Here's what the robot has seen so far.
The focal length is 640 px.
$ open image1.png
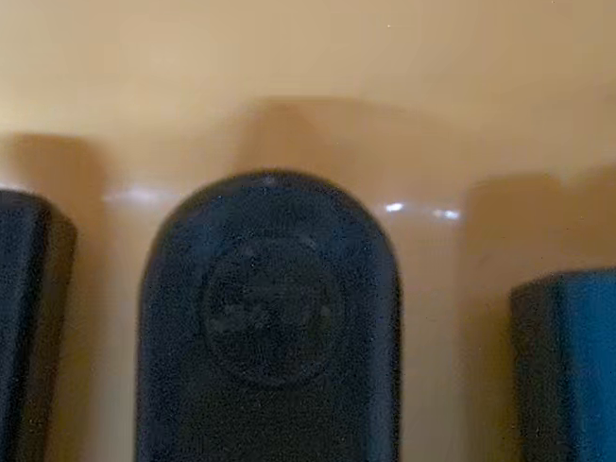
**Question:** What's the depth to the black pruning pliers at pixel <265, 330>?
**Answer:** about 7 cm

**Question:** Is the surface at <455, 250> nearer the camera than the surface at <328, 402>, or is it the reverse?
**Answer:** the surface at <328, 402>

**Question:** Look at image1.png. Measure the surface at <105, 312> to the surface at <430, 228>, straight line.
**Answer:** about 5 cm

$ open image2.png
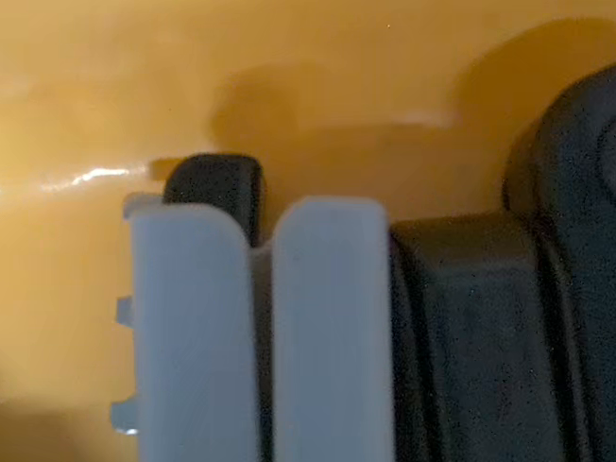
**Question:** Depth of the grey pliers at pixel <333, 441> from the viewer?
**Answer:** about 8 cm

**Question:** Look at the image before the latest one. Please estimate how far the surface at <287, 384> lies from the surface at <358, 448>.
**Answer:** about 1 cm

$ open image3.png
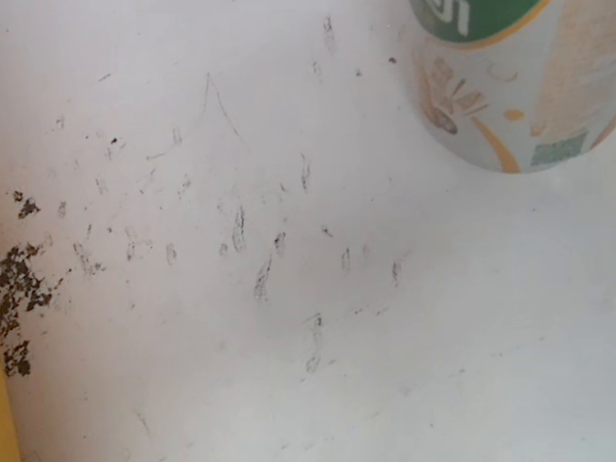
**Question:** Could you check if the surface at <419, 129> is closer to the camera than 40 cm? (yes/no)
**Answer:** yes

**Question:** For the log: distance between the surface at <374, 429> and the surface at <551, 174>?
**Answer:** about 9 cm

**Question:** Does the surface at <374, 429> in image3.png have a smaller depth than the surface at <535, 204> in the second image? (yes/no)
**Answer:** no

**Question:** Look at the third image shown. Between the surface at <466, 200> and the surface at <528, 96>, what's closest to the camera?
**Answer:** the surface at <528, 96>

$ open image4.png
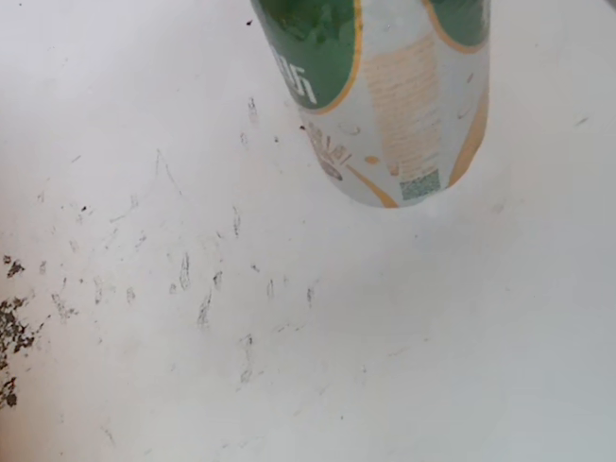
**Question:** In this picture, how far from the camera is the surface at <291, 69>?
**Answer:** about 19 cm

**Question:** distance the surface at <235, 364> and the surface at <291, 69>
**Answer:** about 11 cm

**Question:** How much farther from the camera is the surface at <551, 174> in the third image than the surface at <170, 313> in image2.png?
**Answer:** 12 cm

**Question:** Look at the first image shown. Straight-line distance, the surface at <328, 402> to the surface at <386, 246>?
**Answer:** about 2 cm

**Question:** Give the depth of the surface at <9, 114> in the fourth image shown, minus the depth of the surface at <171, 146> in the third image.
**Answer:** 9 cm

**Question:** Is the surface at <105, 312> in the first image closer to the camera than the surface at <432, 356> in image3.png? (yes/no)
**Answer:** yes

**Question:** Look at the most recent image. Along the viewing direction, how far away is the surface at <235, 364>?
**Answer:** about 24 cm

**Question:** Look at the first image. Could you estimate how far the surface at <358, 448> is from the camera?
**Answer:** about 7 cm

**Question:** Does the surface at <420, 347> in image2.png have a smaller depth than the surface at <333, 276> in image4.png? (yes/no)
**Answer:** yes

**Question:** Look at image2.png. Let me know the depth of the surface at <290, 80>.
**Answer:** about 12 cm

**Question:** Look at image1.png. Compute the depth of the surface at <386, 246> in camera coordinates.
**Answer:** about 7 cm

